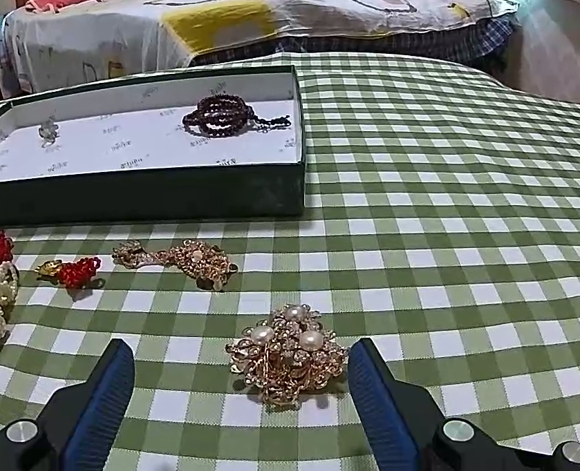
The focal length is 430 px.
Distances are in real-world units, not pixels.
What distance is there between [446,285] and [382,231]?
0.174 feet

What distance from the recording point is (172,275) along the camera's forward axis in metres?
0.216

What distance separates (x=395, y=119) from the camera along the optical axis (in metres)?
0.379

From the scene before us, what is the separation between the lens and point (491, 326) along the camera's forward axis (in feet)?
0.597

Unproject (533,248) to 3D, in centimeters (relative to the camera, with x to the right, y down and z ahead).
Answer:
(14.7, 0.7, 22.6)

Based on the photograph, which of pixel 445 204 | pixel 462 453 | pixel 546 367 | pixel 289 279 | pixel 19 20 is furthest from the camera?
pixel 19 20

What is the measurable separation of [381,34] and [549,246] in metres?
0.877

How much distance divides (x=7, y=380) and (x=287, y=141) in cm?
26.0

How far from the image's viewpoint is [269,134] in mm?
349

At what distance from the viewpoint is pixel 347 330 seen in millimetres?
186

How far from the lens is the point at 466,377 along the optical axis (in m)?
0.161

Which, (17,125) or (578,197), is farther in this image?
(17,125)

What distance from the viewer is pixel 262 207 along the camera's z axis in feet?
0.820

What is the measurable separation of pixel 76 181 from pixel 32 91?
1822mm

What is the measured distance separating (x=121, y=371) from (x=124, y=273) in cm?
13.0

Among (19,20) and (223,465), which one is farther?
(19,20)

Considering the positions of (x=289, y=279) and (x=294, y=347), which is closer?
(x=294, y=347)

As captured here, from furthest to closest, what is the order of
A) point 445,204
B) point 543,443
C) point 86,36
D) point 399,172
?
point 86,36
point 399,172
point 445,204
point 543,443

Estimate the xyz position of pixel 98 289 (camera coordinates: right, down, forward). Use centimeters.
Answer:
(-10.0, 2.8, 20.8)

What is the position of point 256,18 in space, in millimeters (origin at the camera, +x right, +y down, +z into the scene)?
(-54, -400, 715)

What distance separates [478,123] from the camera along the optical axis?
1.245 feet

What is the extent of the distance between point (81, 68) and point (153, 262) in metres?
0.978

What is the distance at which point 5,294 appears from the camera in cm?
19.1
